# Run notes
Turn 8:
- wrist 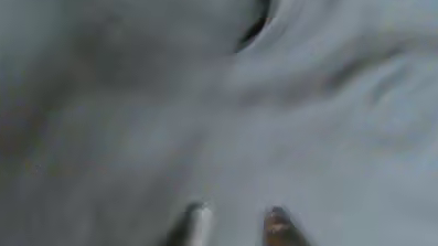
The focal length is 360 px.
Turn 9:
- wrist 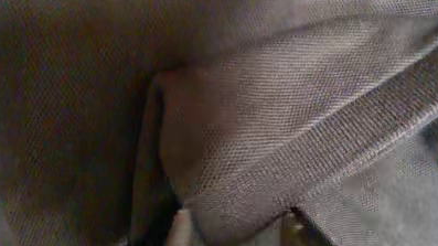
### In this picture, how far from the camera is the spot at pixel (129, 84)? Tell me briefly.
Close to 104mm.

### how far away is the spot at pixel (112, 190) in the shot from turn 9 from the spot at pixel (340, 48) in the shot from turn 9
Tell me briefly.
Roughly 79mm.

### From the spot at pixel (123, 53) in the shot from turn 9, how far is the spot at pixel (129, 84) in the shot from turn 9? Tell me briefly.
approx 9mm

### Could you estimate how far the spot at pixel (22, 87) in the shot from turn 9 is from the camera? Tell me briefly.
101mm from the camera.

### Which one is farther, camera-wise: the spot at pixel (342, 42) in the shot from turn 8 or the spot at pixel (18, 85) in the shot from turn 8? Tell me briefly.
The spot at pixel (342, 42) in the shot from turn 8 is the more distant one.

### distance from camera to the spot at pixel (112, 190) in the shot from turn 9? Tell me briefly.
Close to 109mm.

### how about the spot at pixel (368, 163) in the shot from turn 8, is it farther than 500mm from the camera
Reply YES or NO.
NO

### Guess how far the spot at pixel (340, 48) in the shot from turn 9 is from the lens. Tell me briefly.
It's about 103mm away.

